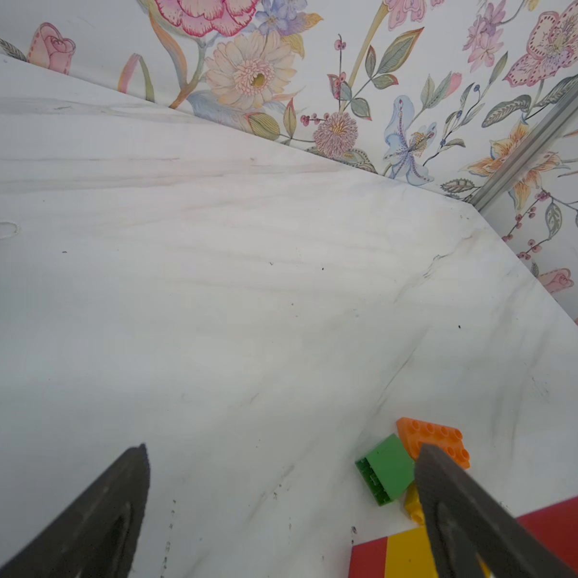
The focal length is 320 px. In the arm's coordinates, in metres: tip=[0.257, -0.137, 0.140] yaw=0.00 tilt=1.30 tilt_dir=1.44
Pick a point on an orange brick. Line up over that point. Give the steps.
Orange brick: at (418, 432)
Going straight down, the gripper lands at: (189, 545)
Gap right in the picture: about 0.177 m
Gap up in the picture: about 0.081 m
Picture right, in the arm's axes = (cos(yaw), sin(yaw)) = (cos(0.00), sin(0.00)) = (1.000, 0.000)
Picture up, in the arm's axes = (-sin(yaw), cos(yaw)) = (0.000, 1.000)
Move = gap right * picture right + gap up * picture up = 0.177 * (1.000, 0.000) + 0.081 * (0.000, 1.000) = (0.177, 0.081) m
Target = tip + move = (0.257, -0.137) + (0.177, 0.081) = (0.434, -0.056) m
Length of the move = sqrt(0.177^2 + 0.081^2) = 0.195 m
Lined up before the move (within 0.02 m)? 0.195 >= 0.02, so no
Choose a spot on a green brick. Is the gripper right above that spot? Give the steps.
Green brick: at (386, 466)
Going straight down, the gripper lands at: (189, 545)
Gap right in the picture: about 0.131 m
Gap up in the picture: about 0.049 m
Picture right, in the arm's axes = (cos(yaw), sin(yaw)) = (cos(0.00), sin(0.00)) = (1.000, 0.000)
Picture up, in the arm's axes = (-sin(yaw), cos(yaw)) = (0.000, 1.000)
Move = gap right * picture right + gap up * picture up = 0.131 * (1.000, 0.000) + 0.049 * (0.000, 1.000) = (0.131, 0.049) m
Target = tip + move = (0.257, -0.137) + (0.131, 0.049) = (0.388, -0.088) m
Length of the move = sqrt(0.131^2 + 0.049^2) = 0.140 m
Lined up (within 0.02 m)? 0.140 >= 0.02, so no
